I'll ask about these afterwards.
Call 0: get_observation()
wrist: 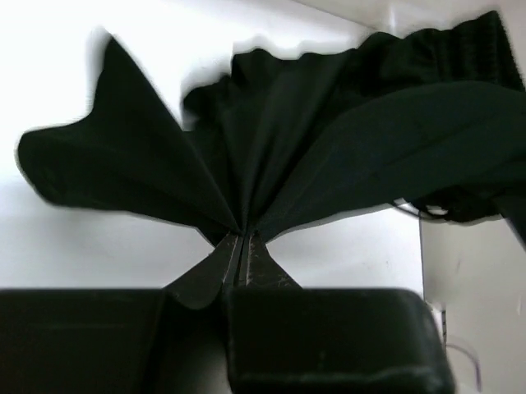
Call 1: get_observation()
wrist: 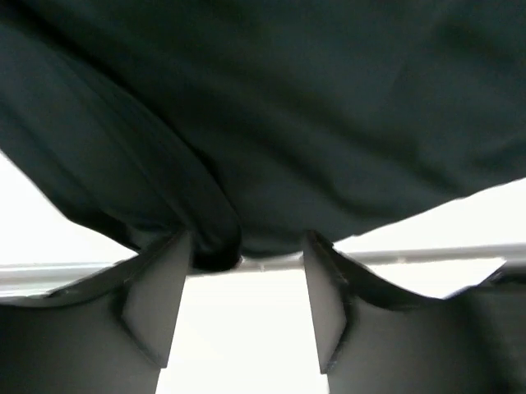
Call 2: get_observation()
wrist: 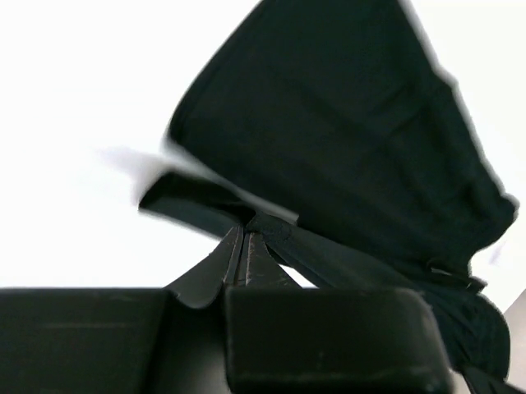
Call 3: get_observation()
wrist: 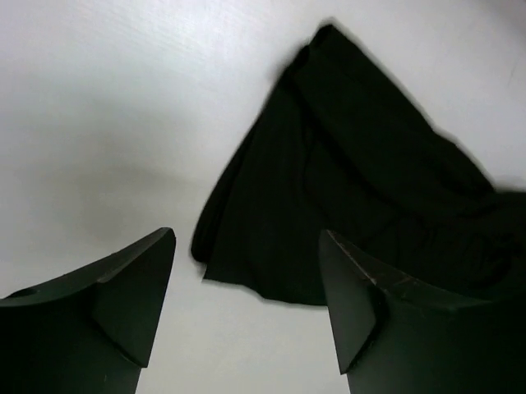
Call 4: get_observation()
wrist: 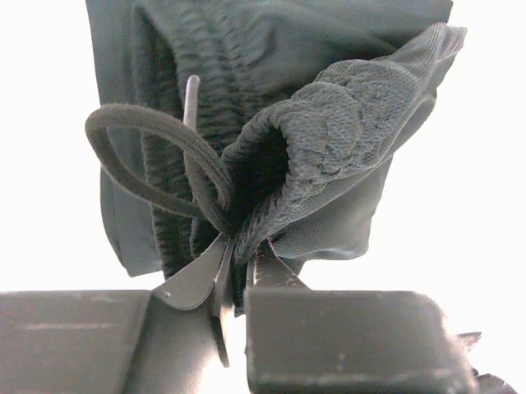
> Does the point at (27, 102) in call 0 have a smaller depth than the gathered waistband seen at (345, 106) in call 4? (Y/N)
N.
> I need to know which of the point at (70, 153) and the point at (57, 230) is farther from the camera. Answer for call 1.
The point at (57, 230).
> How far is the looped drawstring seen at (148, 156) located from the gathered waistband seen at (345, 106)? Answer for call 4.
94 millimetres.
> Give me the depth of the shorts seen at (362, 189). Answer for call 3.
351 millimetres.
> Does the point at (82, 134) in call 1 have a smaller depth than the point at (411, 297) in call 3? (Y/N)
N.
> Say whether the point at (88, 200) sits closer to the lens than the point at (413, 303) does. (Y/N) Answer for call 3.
N.
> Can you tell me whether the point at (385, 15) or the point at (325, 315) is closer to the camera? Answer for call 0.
The point at (325, 315).
